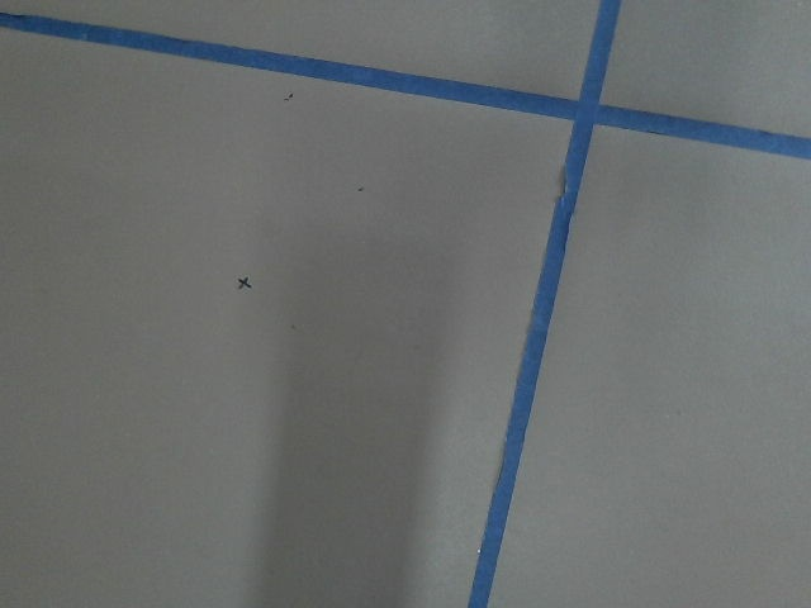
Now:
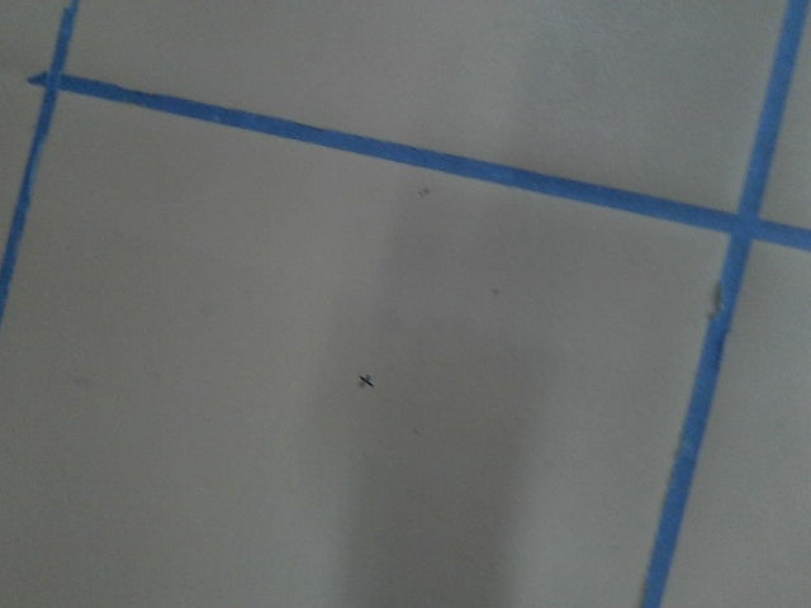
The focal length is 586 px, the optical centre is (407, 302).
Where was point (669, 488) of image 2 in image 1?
[525, 361]
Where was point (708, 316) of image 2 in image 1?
[555, 199]
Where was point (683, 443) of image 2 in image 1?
[536, 320]
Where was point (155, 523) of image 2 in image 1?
[60, 431]
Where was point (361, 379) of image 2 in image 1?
[240, 281]
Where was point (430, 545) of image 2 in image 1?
[314, 430]
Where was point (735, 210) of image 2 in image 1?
[578, 97]
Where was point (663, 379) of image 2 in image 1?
[516, 261]
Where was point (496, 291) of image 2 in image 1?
[361, 189]
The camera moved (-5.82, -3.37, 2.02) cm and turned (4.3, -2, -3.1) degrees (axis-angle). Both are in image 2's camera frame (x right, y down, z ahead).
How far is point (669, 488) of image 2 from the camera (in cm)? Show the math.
Match in image 1: (525, 361)
Lens distortion: small
Without the rotation = (525, 361) rotated by (-4.3, 2, 3.1) degrees = (543, 413)
Shift in x = 543 − 669 = -126 px
Pixels from centre = 543 − 407 = 136 px
Depth = (focal length × move right − pixels from centre × move ahead) / shift = (586 × (-5.82) − 136 × 2.02) / (-126) = (-3410.52 − 274.72) / (-126) = -3685.24 / (-126) = 29.2 cm
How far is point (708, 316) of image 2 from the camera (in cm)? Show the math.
Match in image 1: (555, 199)
Lens distortion: small
Without the rotation = (555, 199) rotated by (-4.3, 2, 3.1) degrees = (580, 252)
Shift in x = 580 − 708 = -128 px
Pixels from centre = 580 − 407 = 173 px
Depth = (focal length × move right − pixels from centre × move ahead) / shift = (586 × (-5.82) − 173 × 2.02) / (-128) = (-3410.52 − 349.46) / (-128) = -3759.98 / (-128) = 29.4 cm
